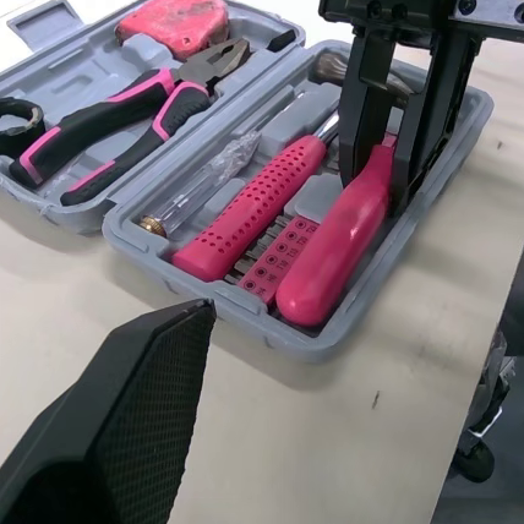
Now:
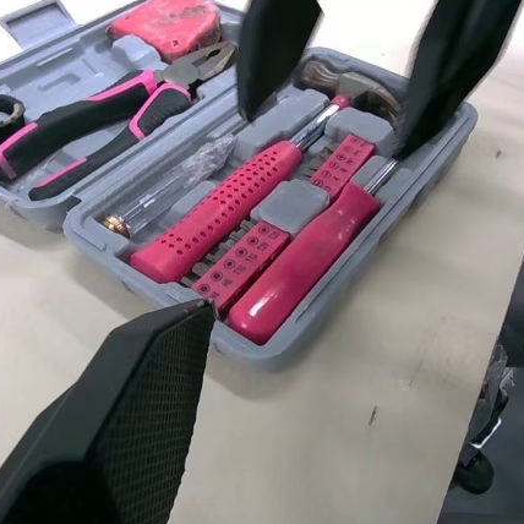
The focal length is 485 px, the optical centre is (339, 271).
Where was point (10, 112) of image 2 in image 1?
[29, 116]
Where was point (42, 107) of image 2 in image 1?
[60, 110]
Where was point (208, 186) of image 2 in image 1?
[238, 184]
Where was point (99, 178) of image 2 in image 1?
[129, 179]
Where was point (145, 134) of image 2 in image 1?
[169, 133]
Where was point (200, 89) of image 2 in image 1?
[217, 87]
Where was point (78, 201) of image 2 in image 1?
[114, 204]
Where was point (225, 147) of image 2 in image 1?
[251, 144]
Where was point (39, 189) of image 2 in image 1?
[71, 193]
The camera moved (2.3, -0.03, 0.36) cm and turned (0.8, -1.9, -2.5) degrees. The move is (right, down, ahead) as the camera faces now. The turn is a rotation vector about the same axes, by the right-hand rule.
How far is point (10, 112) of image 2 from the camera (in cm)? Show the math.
In image 1: (29, 116)
Lens distortion: small
Corrected for the turn = (29, 116) rotated by (-0.8, 1.9, 2.5) degrees = (59, 114)
Parallax in x = 59 - 10 = 49 px
Pixels from centre = 59 - 339 = -280 px
Depth = (focal length × move right - pixels from centre × move ahead) / parallax = (485 × 2.3 - (-280) × 0.36) / 49 = (1115.5 - (-100.8)) / 49 = 1216.3 / 49 = 24.8 cm
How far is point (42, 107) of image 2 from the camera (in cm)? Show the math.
In image 1: (60, 110)
Lens distortion: small
Corrected for the turn = (60, 110) rotated by (-0.8, 1.9, 2.5) degrees = (89, 109)
Parallax in x = 89 - 42 = 47 px
Pixels from centre = 89 - 339 = -250 px
Depth = (focal length × move right - pixels from centre × move ahead) / parallax = (485 × 2.3 - (-250) × 0.36) / 47 = (1115.5 - (-90)) / 47 = 1205.5 / 47 = 25.6 cm
